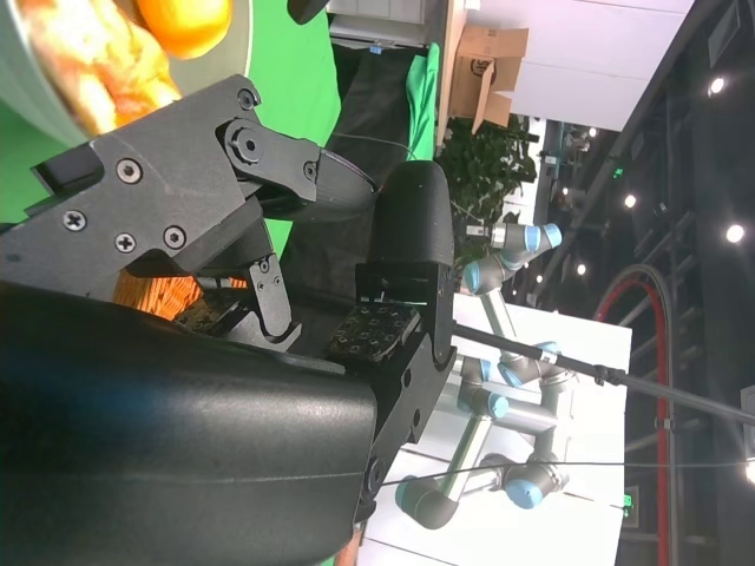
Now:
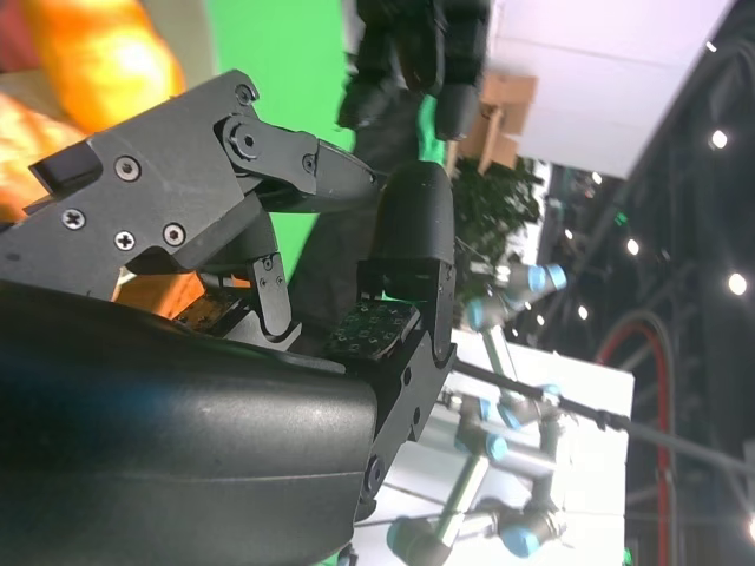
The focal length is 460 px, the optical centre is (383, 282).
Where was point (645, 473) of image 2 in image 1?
[644, 423]
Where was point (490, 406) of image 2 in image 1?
[490, 366]
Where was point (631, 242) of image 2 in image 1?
[628, 196]
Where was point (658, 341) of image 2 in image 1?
[657, 294]
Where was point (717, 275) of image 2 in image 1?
[716, 225]
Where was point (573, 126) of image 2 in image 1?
[567, 80]
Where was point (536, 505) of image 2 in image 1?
[538, 458]
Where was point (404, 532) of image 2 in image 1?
[411, 490]
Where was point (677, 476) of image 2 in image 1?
[676, 425]
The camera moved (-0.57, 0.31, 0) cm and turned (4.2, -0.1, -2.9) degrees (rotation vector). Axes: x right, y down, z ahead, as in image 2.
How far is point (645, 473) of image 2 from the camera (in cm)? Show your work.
Same point in image 1: (644, 423)
Lens distortion: small
Corrected for the turn = (644, 423) rotated by (-4.2, 0.1, 2.9) degrees = (644, 475)
Shift in y = 475 - 473 = 2 px, too small to triangulate
Depth by eye ≈ 349.6 cm
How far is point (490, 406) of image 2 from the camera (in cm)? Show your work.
Same point in image 1: (490, 366)
Lens distortion: small
Corrected for the turn = (490, 366) rotated by (-4.2, 0.1, 2.9) degrees = (487, 407)
Shift in x = 487 - 490 = -3 px, too small to triangulate
Depth by eye ≈ 150.7 cm
